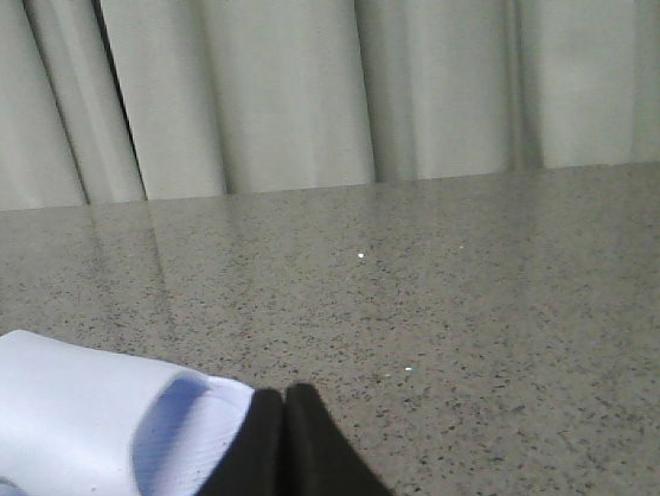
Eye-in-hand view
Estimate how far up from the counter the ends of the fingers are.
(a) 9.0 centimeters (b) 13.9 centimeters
(a)
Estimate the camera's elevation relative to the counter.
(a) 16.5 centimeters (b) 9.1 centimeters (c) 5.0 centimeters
(a)
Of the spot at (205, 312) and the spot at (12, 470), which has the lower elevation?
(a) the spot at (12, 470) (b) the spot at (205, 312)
(b)
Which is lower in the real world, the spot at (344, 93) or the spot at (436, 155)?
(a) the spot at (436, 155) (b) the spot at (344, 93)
(a)
